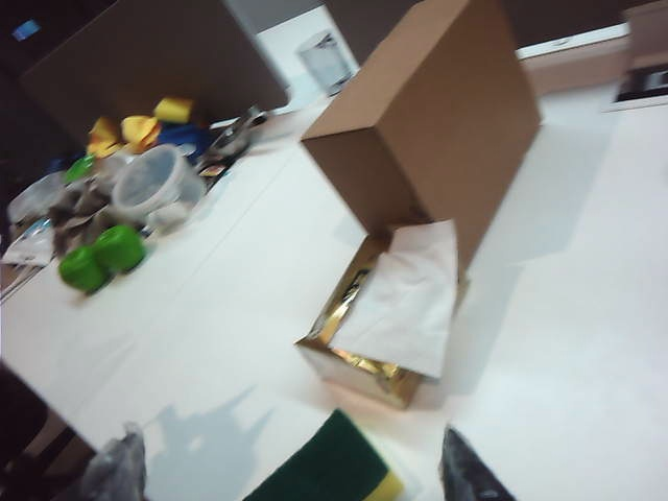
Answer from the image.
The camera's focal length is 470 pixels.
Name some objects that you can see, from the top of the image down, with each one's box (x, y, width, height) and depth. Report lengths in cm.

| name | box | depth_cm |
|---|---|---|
| large brown cardboard box | [303, 0, 237, 269] | 40.3 |
| clear glass | [297, 31, 55, 65] | 90.3 |
| yellow cloth | [153, 97, 41, 26] | 109.7 |
| yellow cloth | [121, 116, 40, 38] | 119.9 |
| yellow cloth | [87, 117, 35, 42] | 141.0 |
| blue cloth | [158, 122, 56, 43] | 106.6 |
| clear plastic container | [112, 145, 94, 77] | 95.6 |
| blue cloth | [45, 150, 41, 25] | 150.2 |
| green plastic object | [65, 154, 30, 29] | 131.4 |
| clear plastic container | [7, 172, 57, 52] | 131.8 |
| gray cloth | [48, 176, 90, 81] | 94.5 |
| white paper napkin | [331, 221, 126, 157] | 36.9 |
| green plastic object | [93, 224, 53, 48] | 84.6 |
| small open cardboard box | [295, 237, 128, 171] | 35.2 |
| green plastic object | [58, 246, 52, 46] | 85.4 |
| green and yellow sponge | [245, 409, 158, 92] | 34.0 |

